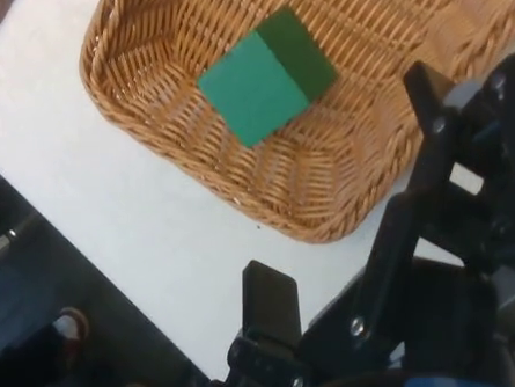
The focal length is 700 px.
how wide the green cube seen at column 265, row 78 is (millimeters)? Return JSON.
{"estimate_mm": 68}
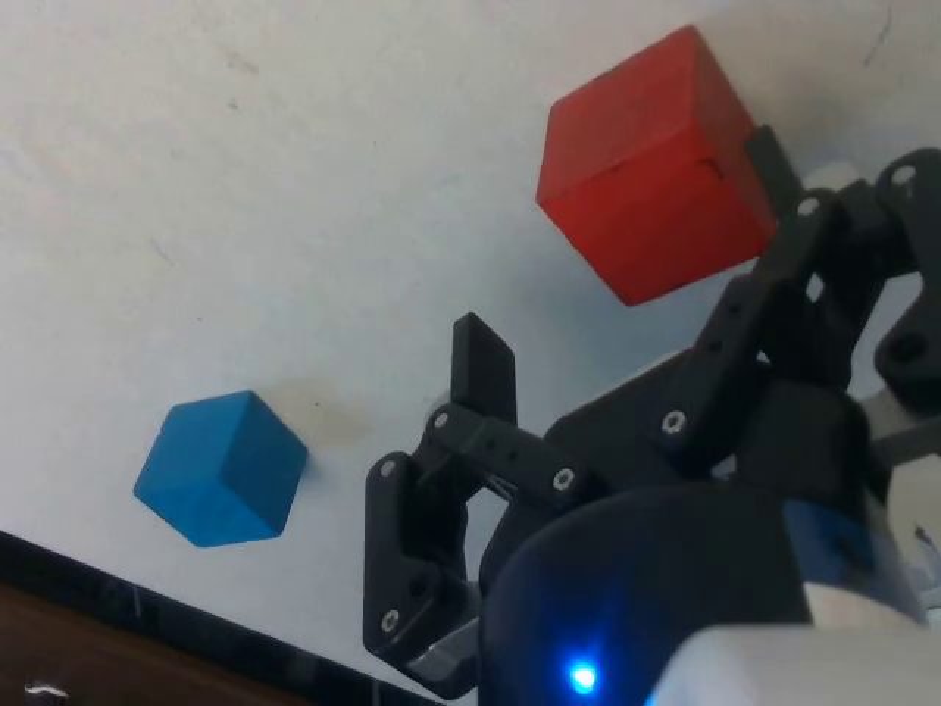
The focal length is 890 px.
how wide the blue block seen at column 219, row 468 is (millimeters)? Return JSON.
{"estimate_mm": 68}
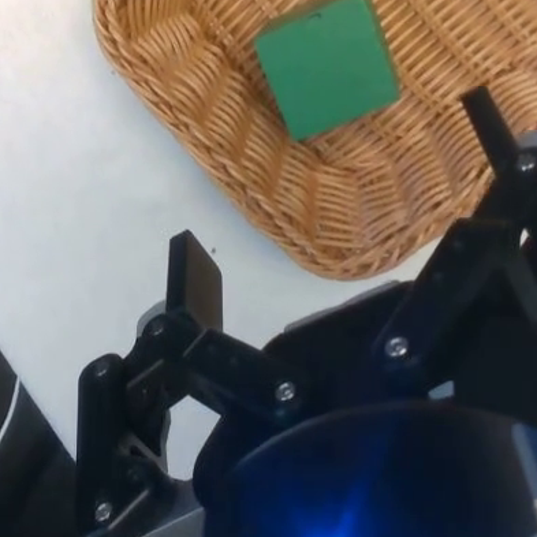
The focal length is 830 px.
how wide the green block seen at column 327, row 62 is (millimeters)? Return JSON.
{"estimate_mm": 52}
